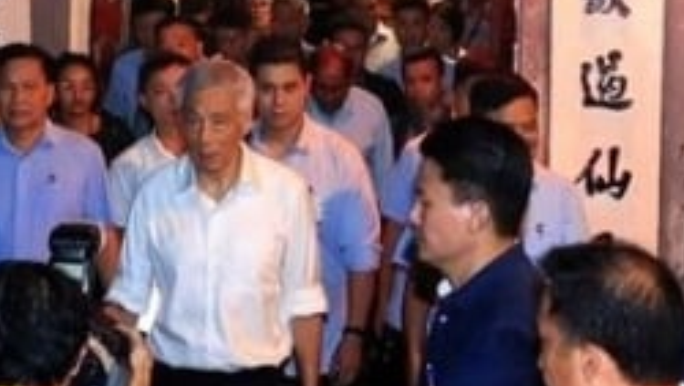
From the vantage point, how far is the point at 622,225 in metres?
7.98

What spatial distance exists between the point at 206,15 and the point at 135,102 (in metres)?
4.02

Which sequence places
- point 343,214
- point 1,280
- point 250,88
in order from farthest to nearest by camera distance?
1. point 343,214
2. point 250,88
3. point 1,280

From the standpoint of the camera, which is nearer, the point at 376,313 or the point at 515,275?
the point at 515,275

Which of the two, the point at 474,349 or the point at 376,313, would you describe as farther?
the point at 376,313

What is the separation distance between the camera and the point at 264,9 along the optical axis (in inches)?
510

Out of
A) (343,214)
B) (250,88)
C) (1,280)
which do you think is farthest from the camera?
(343,214)

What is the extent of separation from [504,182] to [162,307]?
2.43m

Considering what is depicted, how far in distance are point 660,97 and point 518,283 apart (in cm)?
329

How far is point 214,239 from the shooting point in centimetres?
702

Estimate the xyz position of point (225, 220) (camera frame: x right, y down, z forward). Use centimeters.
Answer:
(-34, 8, 703)

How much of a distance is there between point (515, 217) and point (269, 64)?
355 cm

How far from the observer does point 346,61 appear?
10.4 m

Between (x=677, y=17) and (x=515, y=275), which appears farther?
(x=677, y=17)

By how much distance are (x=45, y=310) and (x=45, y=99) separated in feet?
12.8

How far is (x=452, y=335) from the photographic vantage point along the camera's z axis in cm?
478

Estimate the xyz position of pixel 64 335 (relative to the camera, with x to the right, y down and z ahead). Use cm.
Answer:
(-51, 26, 437)

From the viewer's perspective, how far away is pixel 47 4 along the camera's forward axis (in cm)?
1353

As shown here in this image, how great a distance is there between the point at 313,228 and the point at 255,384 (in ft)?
1.69

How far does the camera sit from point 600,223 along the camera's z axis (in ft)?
26.1

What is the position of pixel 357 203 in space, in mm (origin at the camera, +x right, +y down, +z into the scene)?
(53, 39, 8455)

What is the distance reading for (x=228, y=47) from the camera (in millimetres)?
11302

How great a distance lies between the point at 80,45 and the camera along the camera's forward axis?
1380cm
